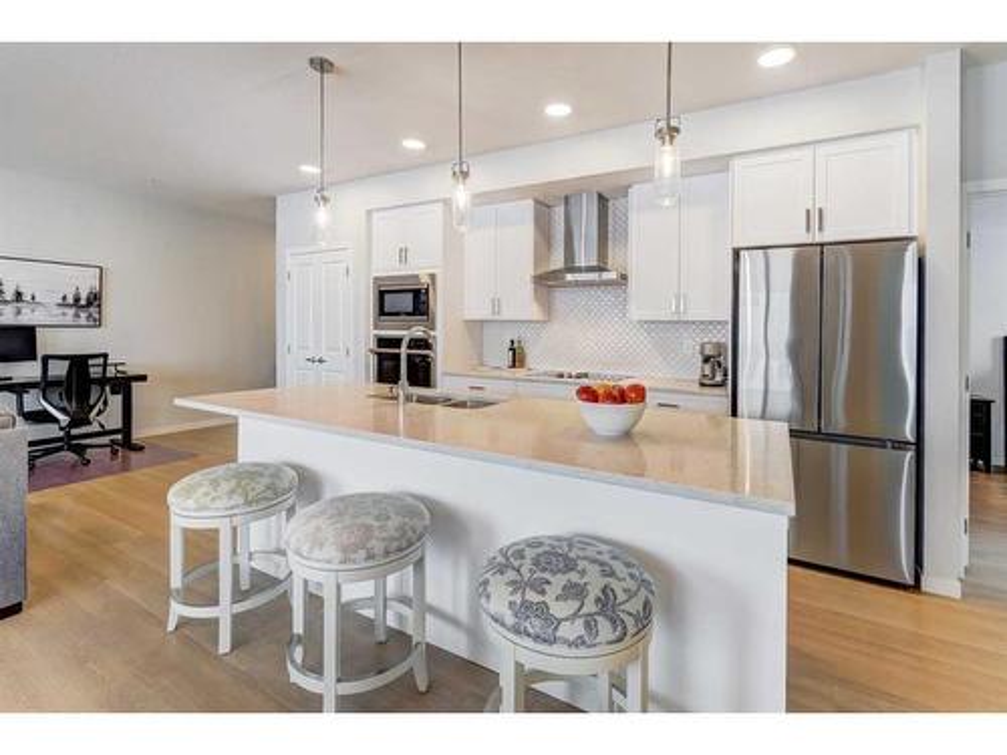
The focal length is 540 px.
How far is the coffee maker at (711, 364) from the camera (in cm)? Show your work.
Edge pixels: (713, 340), (713, 387)
True size: about 31.5 cm
Size in the image = 387 - 340 = 47 px
Distance = focal length * true size / size in the image = 540 * 31.5 / 47 = 361.9 cm
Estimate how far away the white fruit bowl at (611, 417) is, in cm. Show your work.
Edge pixels: (577, 405), (645, 407)
True size: about 22.8 cm
Size in the image = sqrt((645 - 577)^2 + (407 - 405)^2) = 68 px
Distance = focal length * true size / size in the image = 540 * 22.8 / 68 = 181.1 cm
